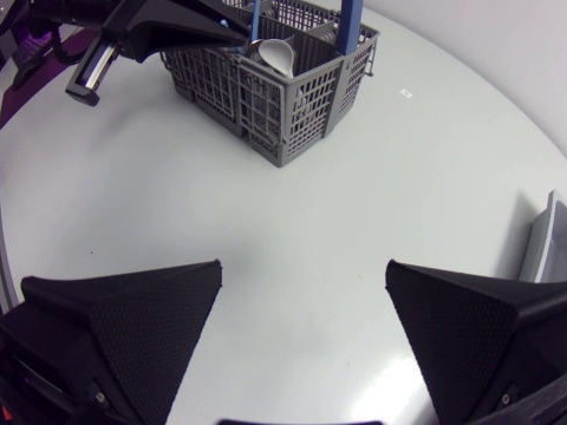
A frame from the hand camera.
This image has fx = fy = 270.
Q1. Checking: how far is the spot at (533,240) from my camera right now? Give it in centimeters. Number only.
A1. 23.3

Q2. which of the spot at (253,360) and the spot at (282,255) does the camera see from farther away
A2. spot at (282,255)

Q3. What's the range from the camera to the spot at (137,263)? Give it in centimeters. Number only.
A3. 23.3

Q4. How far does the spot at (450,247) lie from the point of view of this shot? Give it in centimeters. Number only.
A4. 24.9

